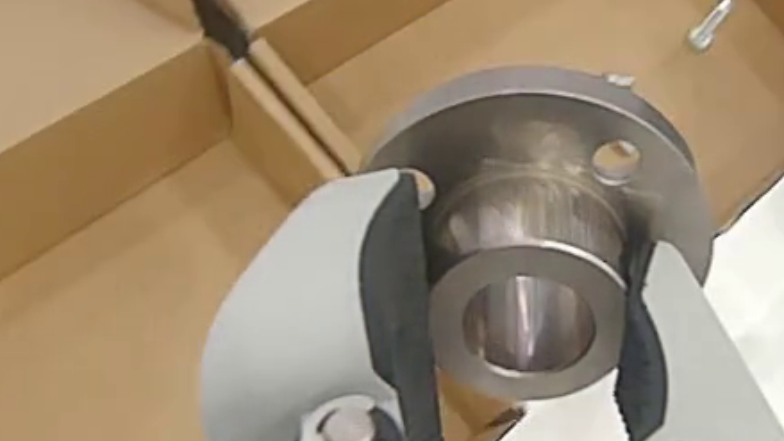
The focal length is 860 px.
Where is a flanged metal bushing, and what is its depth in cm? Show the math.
Location: (556, 174)
Edge pixels: (498, 68), (605, 373)
Size in the image = sqrt((605 - 498)^2 + (373 - 68)^2) = 323 px
Actual size: about 4.8 cm
Distance = focal length * actual size / size in the image = 860 * 4.8 / 323 = 12.8 cm
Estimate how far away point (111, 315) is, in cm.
40.4
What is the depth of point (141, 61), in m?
0.384
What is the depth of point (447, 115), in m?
0.121
